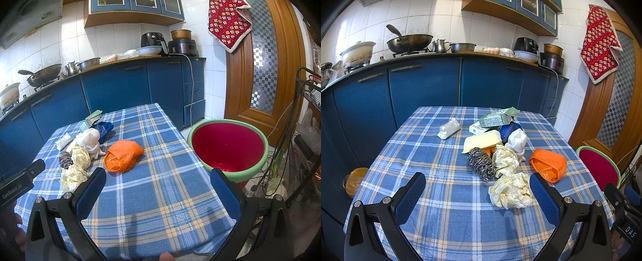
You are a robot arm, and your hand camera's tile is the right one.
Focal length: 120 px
The steel wool scourer near (480, 164) — how wide is it in reality, in inches?
Answer:
1.6 inches.
If I'm looking through this camera, how far away is the small white wrapped packet near (449, 128), in inches?
Answer:
12.7 inches.
Looking at this photo, what's the depth of the checked tablecloth near (440, 210), in inches?
Answer:
6.5 inches.
